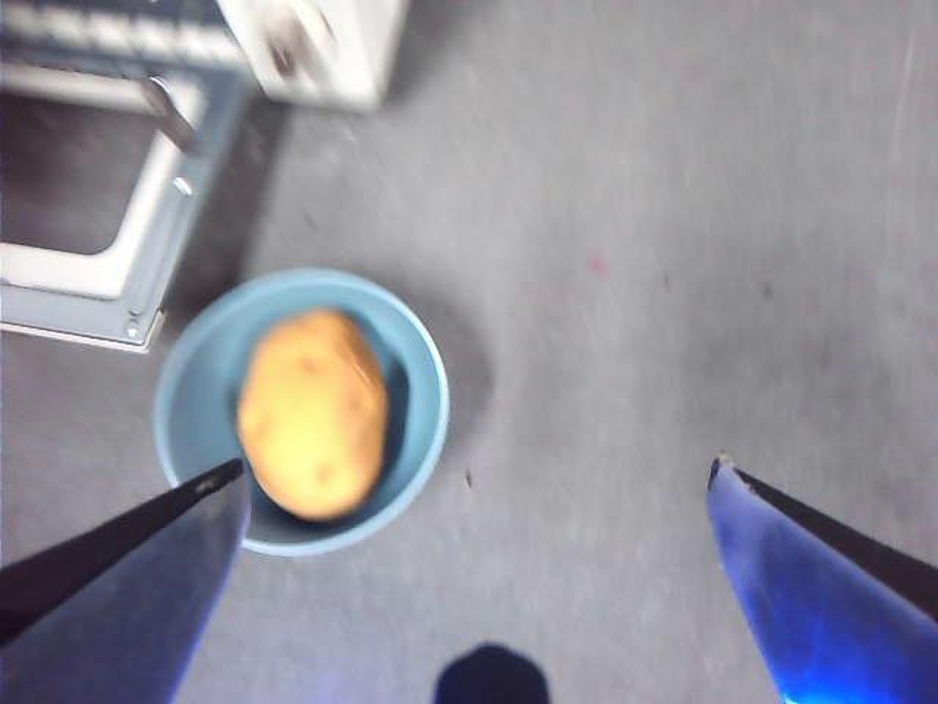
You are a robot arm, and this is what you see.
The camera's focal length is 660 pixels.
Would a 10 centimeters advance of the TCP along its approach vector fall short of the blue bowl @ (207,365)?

Yes.

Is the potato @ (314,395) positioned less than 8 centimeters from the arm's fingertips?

No.

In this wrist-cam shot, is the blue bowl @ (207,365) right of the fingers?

No.

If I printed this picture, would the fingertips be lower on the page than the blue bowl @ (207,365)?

Yes.

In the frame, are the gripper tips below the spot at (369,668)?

No.

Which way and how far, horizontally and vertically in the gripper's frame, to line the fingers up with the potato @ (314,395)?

7.0 centimeters to the left, 4.7 centimeters down.

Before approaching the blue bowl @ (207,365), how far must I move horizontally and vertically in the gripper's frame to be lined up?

12.3 centimeters to the left, 4.3 centimeters down.

